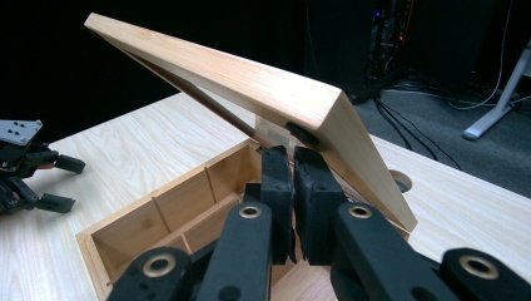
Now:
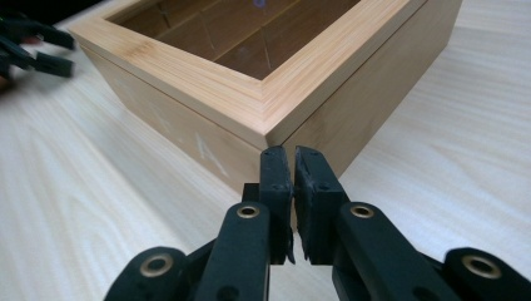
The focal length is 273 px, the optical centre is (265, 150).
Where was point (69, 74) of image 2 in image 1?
[67, 211]
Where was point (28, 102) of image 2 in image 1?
[22, 235]
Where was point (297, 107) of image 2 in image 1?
out of view
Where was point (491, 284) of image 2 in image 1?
on the gripper
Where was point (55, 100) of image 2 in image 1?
[47, 241]
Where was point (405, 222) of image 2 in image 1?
out of view
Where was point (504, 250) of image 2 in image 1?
out of view
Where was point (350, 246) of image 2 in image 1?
on the gripper
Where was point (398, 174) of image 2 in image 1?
out of view
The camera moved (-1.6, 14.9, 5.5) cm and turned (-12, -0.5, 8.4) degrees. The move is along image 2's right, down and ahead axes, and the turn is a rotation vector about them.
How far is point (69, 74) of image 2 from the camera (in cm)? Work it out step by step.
Match in image 1: (67, 211)
Lens distortion: small
Without the rotation = (67, 211) rotated by (12, 0.5, -8.4) degrees = (84, 180)
Disparity in y = 180 − 74 = 106 px
Pixels from centre = 180 − 150 = 30 px
Depth = (focal length × move down − pixels from centre × move ahead) ÷ disparity = (273 × 14.9 − 30 × 5.5) ÷ 106 = (4067.7 − 165) ÷ 106 = 3902.7 ÷ 106 = 36.8 cm
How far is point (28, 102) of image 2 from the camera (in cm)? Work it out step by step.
Match in image 1: (22, 235)
Lens distortion: small
Without the rotation = (22, 235) rotated by (12, 0.5, -8.4) degrees = (49, 207)
Disparity in y = 207 − 102 = 105 px
Pixels from centre = 207 − 150 = 57 px
Depth = (focal length × move down − pixels from centre × move ahead) ÷ disparity = (273 × 14.9 − 57 × 5.5) ÷ 105 = (4067.7 − 313.5) ÷ 105 = 3754.2 ÷ 105 = 35.8 cm
